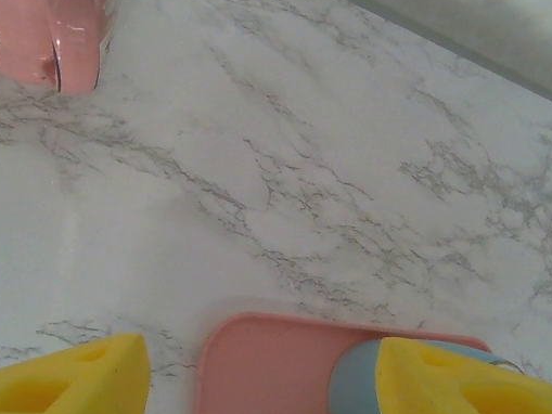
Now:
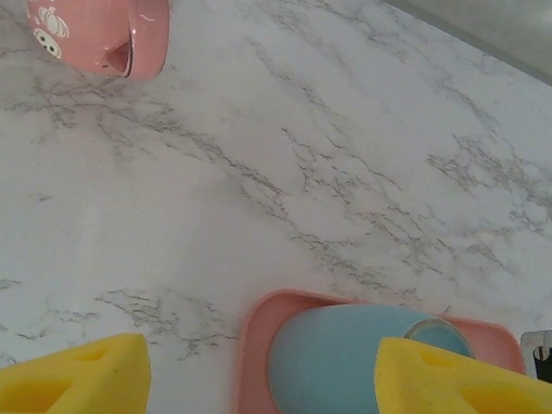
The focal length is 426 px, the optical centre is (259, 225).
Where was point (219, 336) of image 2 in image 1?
[176, 365]
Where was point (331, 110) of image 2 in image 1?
[297, 118]
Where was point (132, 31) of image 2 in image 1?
[56, 42]
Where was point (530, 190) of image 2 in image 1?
[506, 195]
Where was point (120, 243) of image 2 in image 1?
[65, 269]
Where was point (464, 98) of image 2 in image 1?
[437, 102]
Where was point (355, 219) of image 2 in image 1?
[323, 233]
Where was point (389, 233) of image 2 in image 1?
[360, 246]
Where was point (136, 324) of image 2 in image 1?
hidden
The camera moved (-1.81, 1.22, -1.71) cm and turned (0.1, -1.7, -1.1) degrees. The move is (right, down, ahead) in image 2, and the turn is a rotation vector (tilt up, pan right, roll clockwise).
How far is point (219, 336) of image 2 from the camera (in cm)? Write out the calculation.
Same point in image 1: (176, 365)
Lens distortion: small
Without the rotation = (176, 365) rotated by (-0.1, 1.7, 1.1) degrees = (186, 364)
Disparity in x = 186 - 219 = -33 px
Pixels from centre = 186 - 259 = -73 px
Depth = (focal length * move right - pixels from centre * move ahead) / disparity = (426 * (-1.81) - (-73) * (-1.71)) / (-33) = (-771.06 - 124.83) / (-33) = -895.89 / (-33) = 27.1 cm
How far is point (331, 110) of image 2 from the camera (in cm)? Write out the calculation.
Same point in image 1: (297, 118)
Lens distortion: small
Without the rotation = (297, 118) rotated by (-0.1, 1.7, 1.1) degrees = (312, 119)
Disparity in x = 312 - 331 = -19 px
Pixels from centre = 312 - 259 = 53 px
Depth = (focal length * move right - pixels from centre * move ahead) / disparity = (426 * (-1.81) - 53 * (-1.71)) / (-19) = (-771.06 - (-90.63)) / (-19) = -680.43 / (-19) = 35.8 cm
